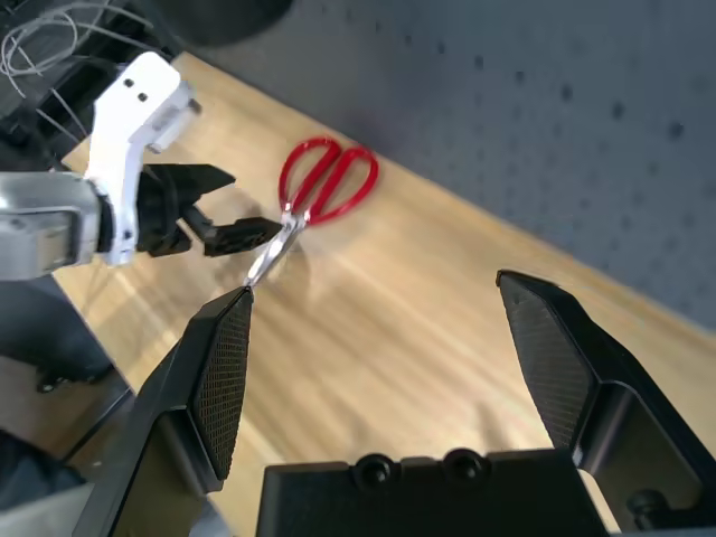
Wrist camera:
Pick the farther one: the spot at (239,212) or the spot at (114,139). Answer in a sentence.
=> Depth comparison of the spot at (239,212) and the spot at (114,139): the farther is the spot at (239,212).
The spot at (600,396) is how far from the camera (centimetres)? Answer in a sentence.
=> Along the camera's viewing axis, the spot at (600,396) is 7.9cm out.
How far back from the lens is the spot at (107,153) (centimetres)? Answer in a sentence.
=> The picture puts the spot at (107,153) at a depth of 25.9cm.
